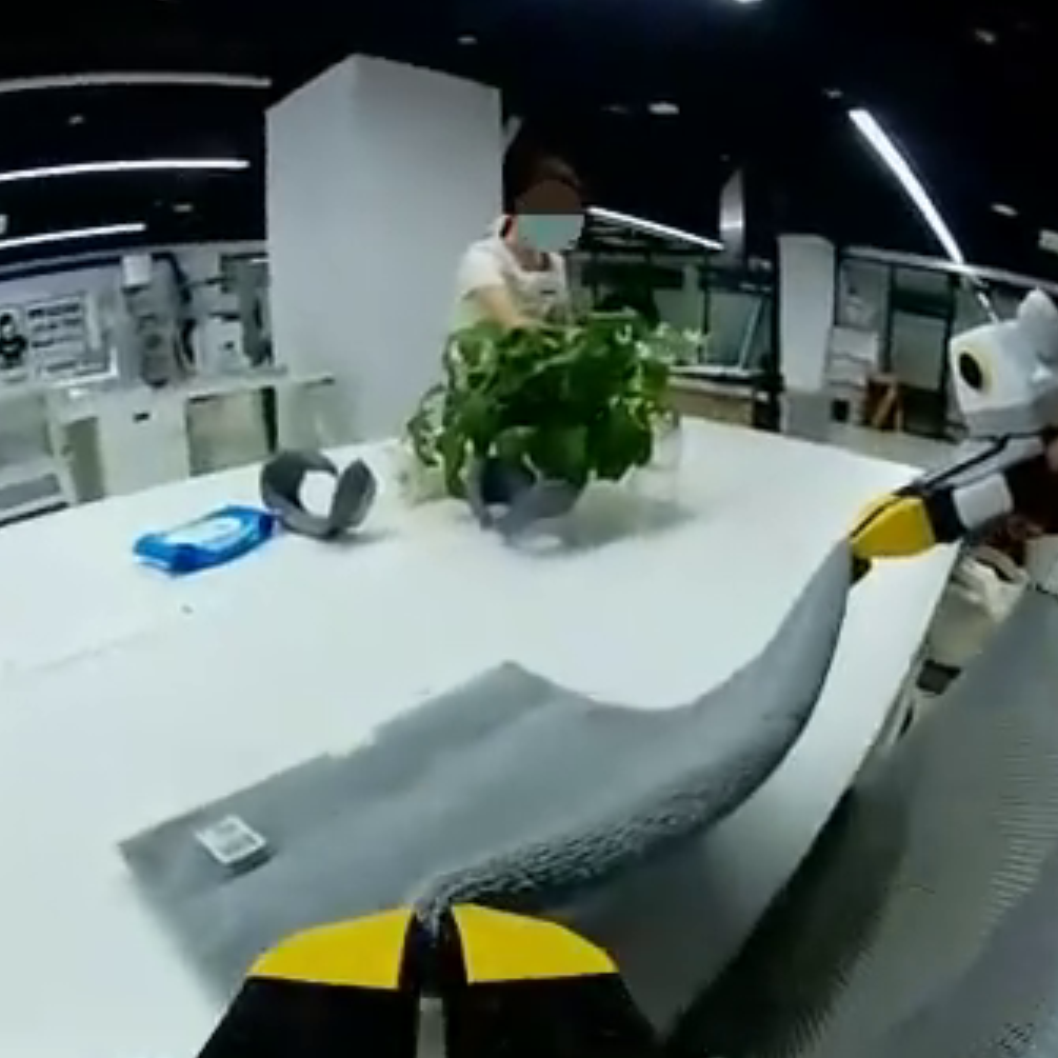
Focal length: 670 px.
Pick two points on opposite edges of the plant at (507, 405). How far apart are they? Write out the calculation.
Actual span ≈ 37.2 cm
Edge pixels: (419, 412), (668, 393)
Span in pixels = sqrt((668 - 419)^2 + (412 - 393)^2) = 250 px
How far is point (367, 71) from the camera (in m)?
2.801
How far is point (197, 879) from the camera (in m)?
0.337
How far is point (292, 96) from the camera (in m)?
3.242
